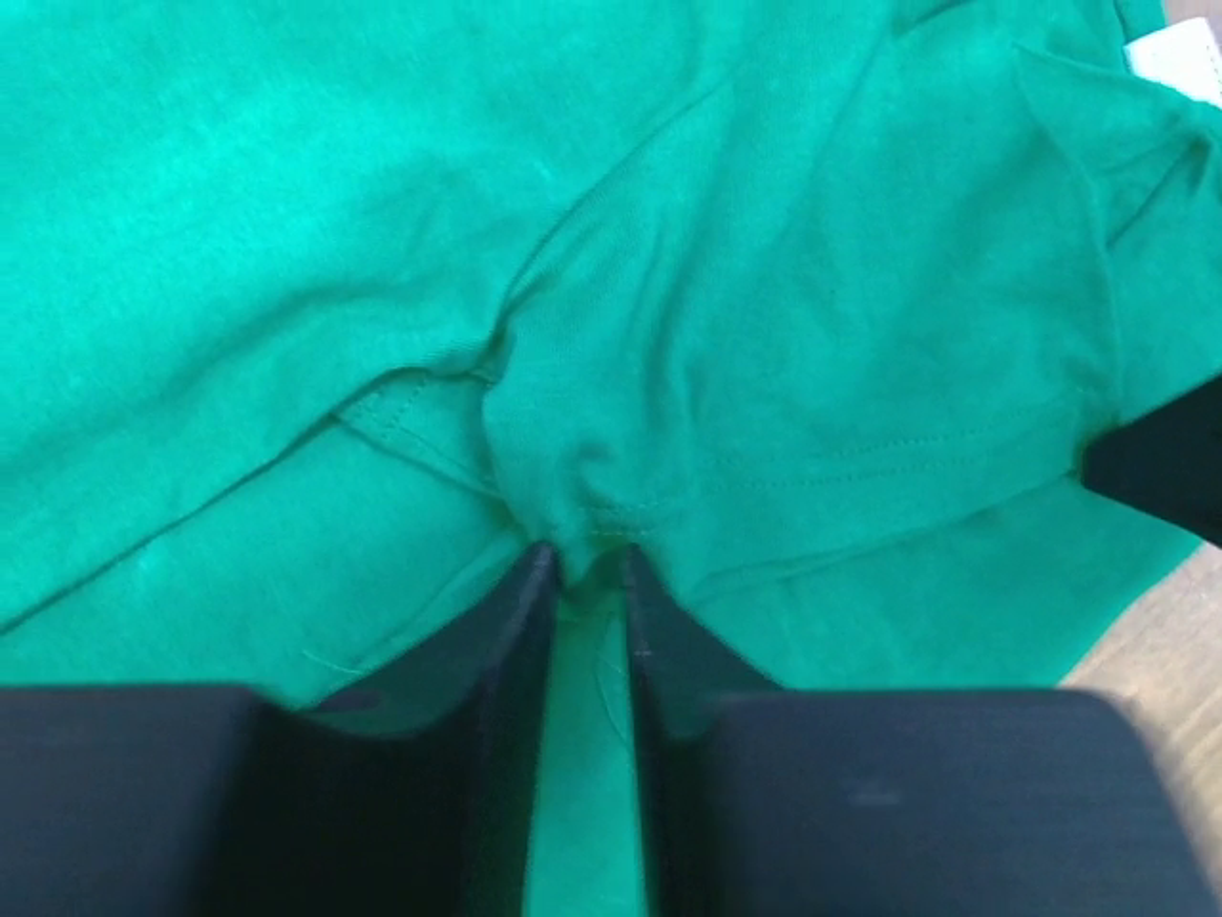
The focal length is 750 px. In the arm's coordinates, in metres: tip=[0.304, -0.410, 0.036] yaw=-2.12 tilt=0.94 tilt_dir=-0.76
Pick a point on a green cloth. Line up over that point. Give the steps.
Green cloth: pixel (778, 295)
Going straight down, the gripper lands at: (580, 560)
Offset right in the picture ≈ 0.046 m
Offset up in the picture ≈ 0.057 m
Picture right, in the arm's axes = (cos(yaw), sin(yaw)) = (cos(-2.12), sin(-2.12)) = (-0.522, -0.853)
Picture up, in the arm's axes = (-sin(yaw), cos(yaw)) = (0.853, -0.522)
Move = offset right × picture right + offset up × picture up = 0.046 × (-0.522, -0.853) + 0.057 × (0.853, -0.522) = (0.025, -0.069) m
New position = tip + move = (0.304, -0.410) + (0.025, -0.069) = (0.329, -0.479) m
Distance to move = √(0.025² + (-0.069)²) = 0.073 m
Already lined up (within 0.02 m)? 0.073 ≥ 0.02, so no
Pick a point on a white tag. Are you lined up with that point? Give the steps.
White tag: pixel (1180, 58)
Going straight down, the gripper lands at: (580, 560)
Offset right in the picture ≈ 0.172 m
Offset up in the picture ≈ 0.133 m
Picture right, in the arm's axes = (cos(yaw), sin(yaw)) = (cos(-2.12), sin(-2.12)) = (-0.522, -0.853)
Picture up, in the arm's axes = (-sin(yaw), cos(yaw)) = (0.853, -0.522)
Move = offset right × picture right + offset up × picture up = 0.172 × (-0.522, -0.853) + 0.133 × (0.853, -0.522) = (0.024, -0.216) m
New position = tip + move = (0.304, -0.410) + (0.024, -0.216) = (0.328, -0.626) m
Distance to move = √(0.024² + (-0.216)²) = 0.217 m
Lined up (within 0.02 m)? 0.217 ≥ 0.02, so no
